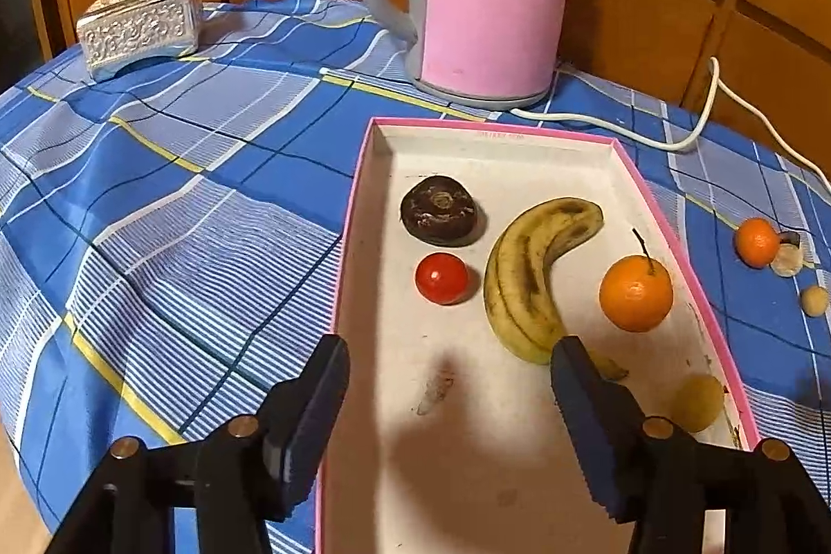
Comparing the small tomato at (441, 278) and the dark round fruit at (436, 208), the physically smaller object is the small tomato.
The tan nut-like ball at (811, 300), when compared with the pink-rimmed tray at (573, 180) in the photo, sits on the right.
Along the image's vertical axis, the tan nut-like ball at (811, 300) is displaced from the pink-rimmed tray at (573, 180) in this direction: down.
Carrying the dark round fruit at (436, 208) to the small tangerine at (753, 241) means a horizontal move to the right in the frame.
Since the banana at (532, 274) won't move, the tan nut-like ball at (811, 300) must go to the left in the image to meet it.
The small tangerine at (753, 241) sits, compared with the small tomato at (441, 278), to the right in the photo.
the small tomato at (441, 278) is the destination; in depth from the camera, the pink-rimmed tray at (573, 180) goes closer
